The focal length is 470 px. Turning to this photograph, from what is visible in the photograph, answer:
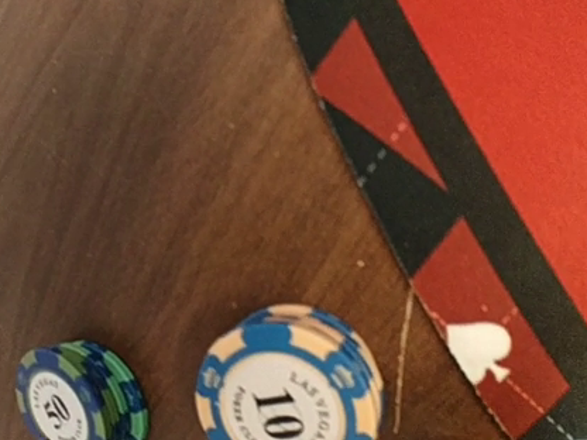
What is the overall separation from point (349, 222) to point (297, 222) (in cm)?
1.2

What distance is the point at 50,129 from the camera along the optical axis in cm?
13.1

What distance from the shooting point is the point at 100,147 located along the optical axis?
124 millimetres

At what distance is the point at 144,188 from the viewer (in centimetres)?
12.0

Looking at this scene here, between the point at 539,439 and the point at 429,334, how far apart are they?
0.035m

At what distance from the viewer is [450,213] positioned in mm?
92

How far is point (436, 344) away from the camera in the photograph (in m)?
0.097

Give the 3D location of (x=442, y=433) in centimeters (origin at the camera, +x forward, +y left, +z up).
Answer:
(9.7, -3.5, -4.8)

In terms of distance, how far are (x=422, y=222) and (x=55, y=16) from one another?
0.409 feet

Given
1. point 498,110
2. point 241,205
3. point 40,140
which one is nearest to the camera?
point 498,110

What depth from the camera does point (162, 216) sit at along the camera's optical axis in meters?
0.118

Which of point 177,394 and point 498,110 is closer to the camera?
point 498,110

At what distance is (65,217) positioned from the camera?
5.14 inches

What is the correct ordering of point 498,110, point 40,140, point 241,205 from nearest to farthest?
point 498,110 → point 241,205 → point 40,140

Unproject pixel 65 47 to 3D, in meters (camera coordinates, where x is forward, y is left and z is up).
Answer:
(0.127, 0.068, 0.054)

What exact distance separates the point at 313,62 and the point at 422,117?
26mm

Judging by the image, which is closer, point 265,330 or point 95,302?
point 265,330

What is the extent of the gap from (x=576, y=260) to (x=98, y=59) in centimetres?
13.0

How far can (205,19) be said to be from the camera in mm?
110

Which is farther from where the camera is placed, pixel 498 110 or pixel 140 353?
pixel 140 353

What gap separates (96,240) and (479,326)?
0.102 metres

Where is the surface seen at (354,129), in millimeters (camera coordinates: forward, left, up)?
(98, -13, 19)

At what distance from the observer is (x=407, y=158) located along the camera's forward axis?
0.094 meters
